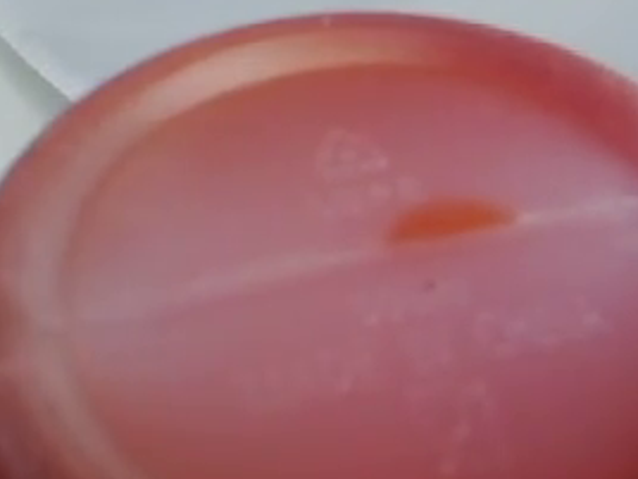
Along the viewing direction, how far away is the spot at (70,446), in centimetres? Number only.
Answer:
8.3
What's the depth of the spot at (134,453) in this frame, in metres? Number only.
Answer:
0.082
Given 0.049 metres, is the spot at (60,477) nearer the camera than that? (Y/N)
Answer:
N
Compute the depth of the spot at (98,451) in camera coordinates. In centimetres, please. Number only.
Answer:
8.2
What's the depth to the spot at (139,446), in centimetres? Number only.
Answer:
8.3
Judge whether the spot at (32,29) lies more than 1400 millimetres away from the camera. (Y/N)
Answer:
N
